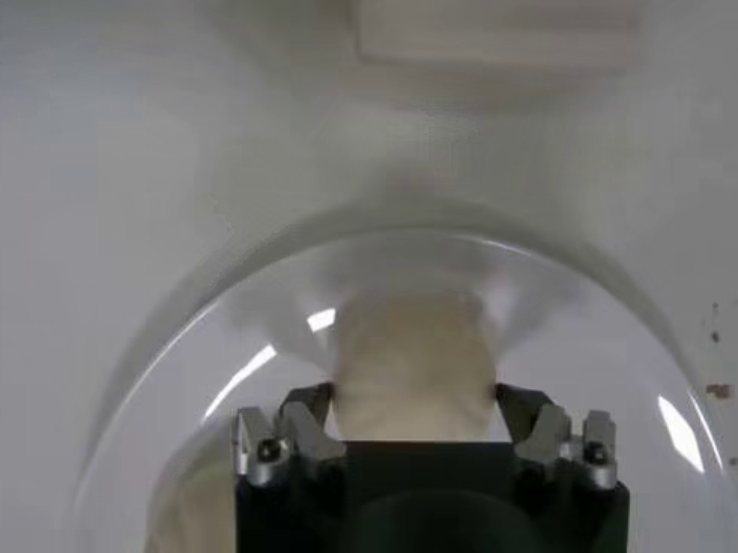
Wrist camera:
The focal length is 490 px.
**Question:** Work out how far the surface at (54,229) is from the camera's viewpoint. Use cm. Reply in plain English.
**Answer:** The depth of the surface at (54,229) is 24.9 cm.

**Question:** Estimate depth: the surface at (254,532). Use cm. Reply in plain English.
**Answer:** The surface at (254,532) is at a depth of 13.1 cm.

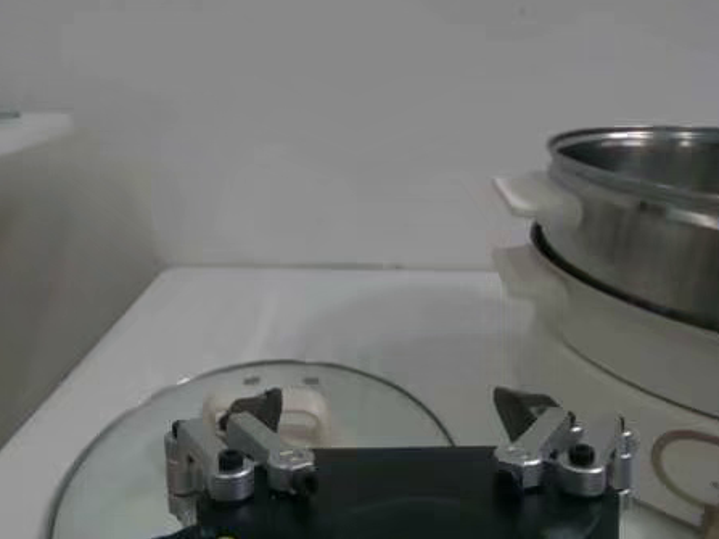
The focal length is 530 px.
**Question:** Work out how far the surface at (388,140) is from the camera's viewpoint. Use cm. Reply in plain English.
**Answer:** The depth of the surface at (388,140) is 66.4 cm.

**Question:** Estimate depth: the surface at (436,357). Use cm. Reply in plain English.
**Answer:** The surface at (436,357) is at a depth of 53.1 cm.

